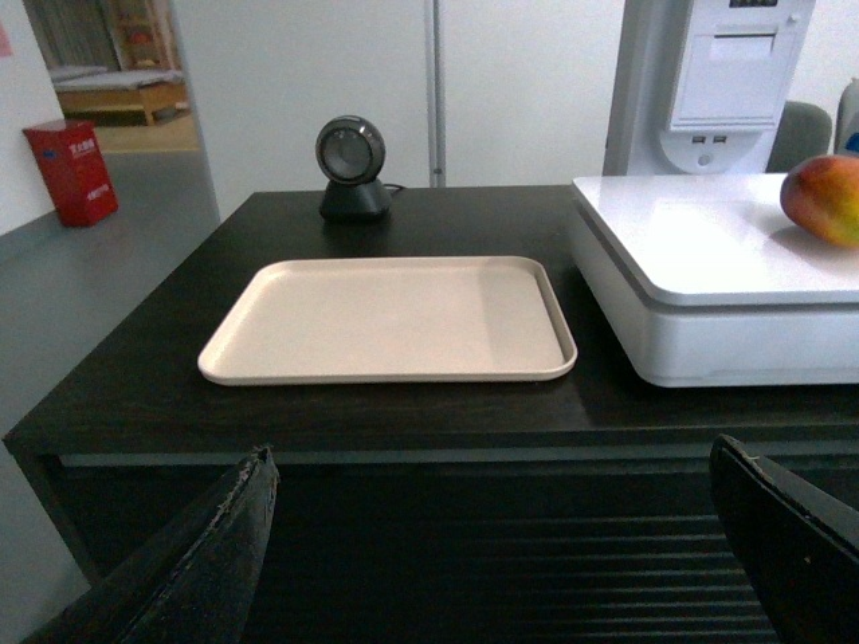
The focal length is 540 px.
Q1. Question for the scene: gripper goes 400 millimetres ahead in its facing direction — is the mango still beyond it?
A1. No

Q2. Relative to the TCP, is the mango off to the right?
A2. Yes

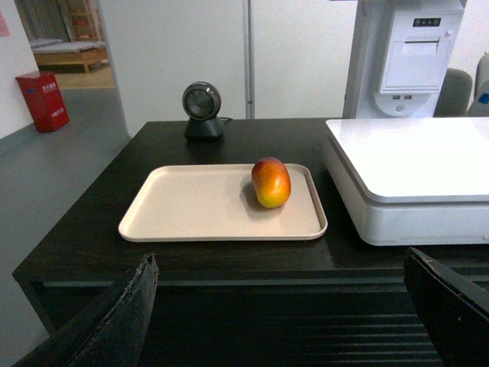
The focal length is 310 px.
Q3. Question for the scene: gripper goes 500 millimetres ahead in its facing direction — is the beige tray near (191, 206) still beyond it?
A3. No

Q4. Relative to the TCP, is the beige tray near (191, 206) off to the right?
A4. No

